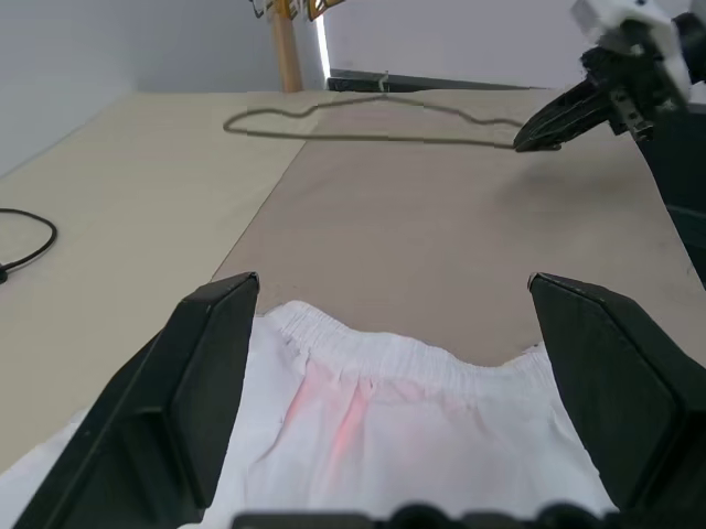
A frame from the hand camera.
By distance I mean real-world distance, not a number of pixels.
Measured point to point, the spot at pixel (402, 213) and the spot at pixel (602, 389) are 36 centimetres apart.
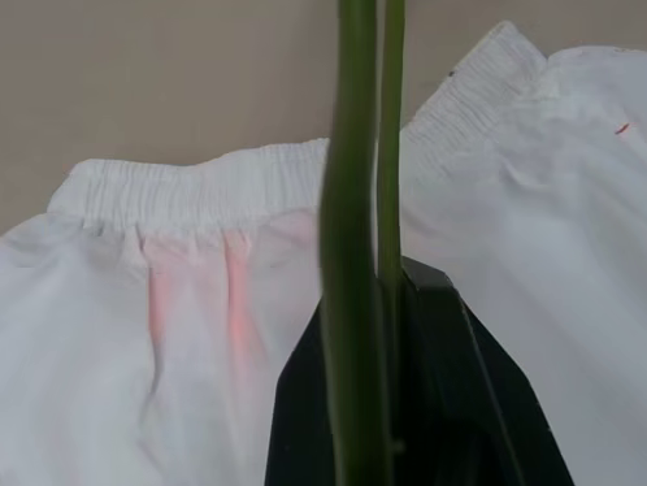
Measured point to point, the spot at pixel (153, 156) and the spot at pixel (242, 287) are 10 centimetres apart.
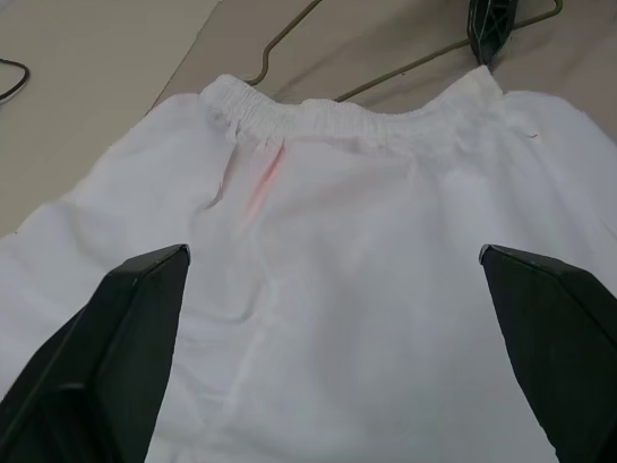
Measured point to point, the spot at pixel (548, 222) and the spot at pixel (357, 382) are 14 centimetres apart.
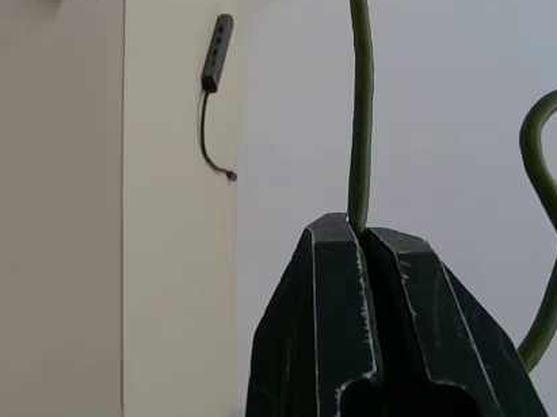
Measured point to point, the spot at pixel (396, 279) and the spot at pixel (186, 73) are 45 centimetres apart.
